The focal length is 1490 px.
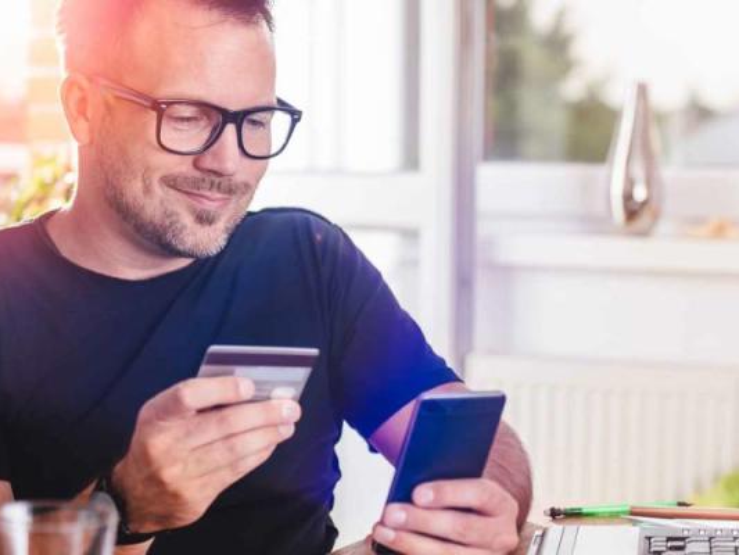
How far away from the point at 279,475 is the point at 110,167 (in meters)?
0.37

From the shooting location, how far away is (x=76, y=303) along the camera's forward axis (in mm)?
1511

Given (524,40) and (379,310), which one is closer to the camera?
(379,310)

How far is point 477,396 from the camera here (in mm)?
1179

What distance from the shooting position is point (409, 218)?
8.93ft

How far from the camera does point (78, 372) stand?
1498mm

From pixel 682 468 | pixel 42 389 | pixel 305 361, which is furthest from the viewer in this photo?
pixel 682 468

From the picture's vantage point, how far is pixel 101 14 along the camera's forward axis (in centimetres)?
159

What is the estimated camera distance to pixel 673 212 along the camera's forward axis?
275cm

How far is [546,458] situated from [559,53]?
0.82 meters

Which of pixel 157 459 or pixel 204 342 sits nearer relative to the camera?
pixel 157 459

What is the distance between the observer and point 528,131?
9.84 ft

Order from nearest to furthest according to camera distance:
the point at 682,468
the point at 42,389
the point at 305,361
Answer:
the point at 305,361 → the point at 42,389 → the point at 682,468

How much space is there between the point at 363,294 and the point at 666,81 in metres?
1.33

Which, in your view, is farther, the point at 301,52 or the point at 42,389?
the point at 301,52

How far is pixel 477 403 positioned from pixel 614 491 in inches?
60.4

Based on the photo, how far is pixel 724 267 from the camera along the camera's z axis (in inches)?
104

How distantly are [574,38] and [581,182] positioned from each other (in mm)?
315

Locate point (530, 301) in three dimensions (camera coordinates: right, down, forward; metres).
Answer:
(0.31, 0.05, 2.84)

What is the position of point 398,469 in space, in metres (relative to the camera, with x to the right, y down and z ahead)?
(0.02, 0.16, 1.23)

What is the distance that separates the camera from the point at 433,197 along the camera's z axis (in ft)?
8.74

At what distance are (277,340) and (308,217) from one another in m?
0.17

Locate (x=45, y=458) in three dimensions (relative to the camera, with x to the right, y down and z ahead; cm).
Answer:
(-32, 18, 148)
